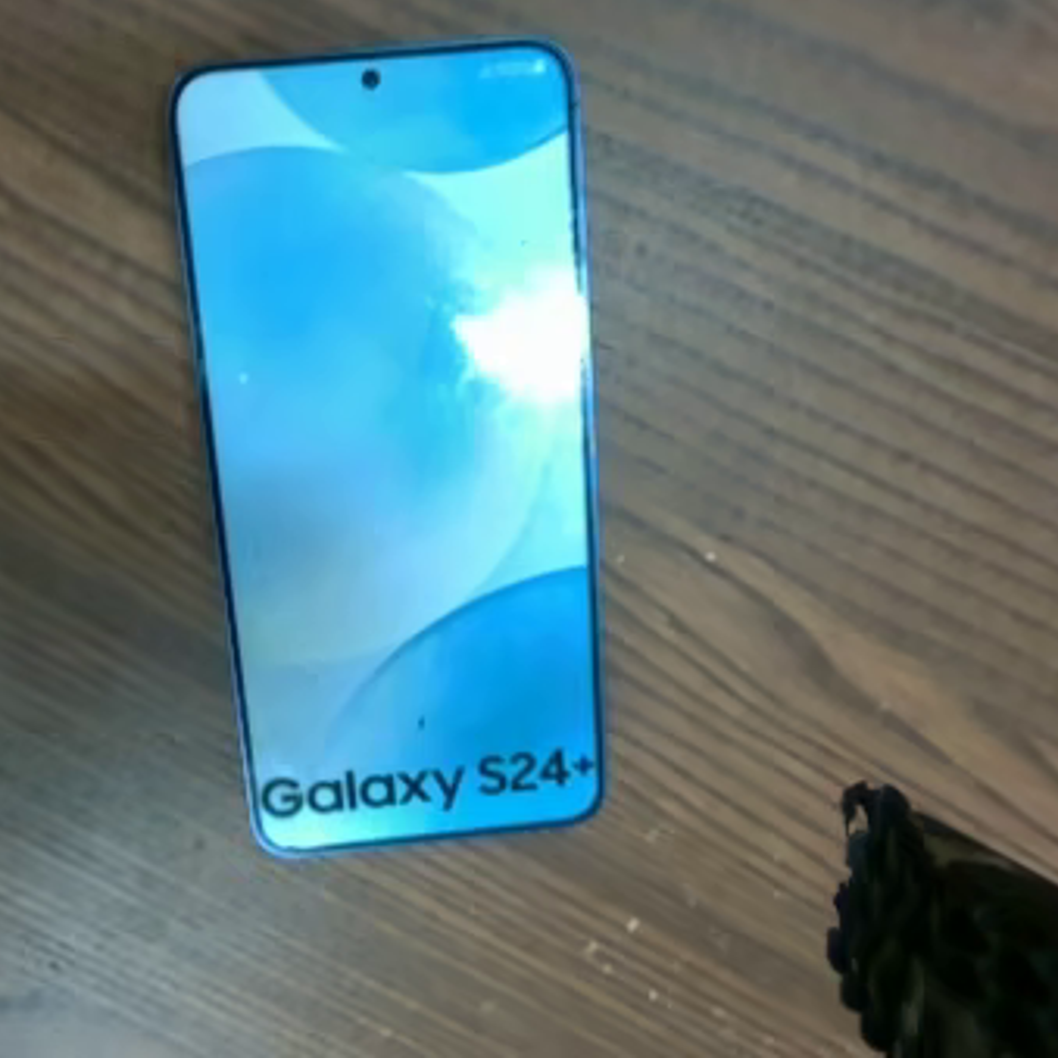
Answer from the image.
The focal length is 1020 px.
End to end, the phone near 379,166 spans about 15.5 centimetres.
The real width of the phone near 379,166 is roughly 7.4 centimetres.
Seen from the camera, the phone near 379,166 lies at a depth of 18.6 centimetres.
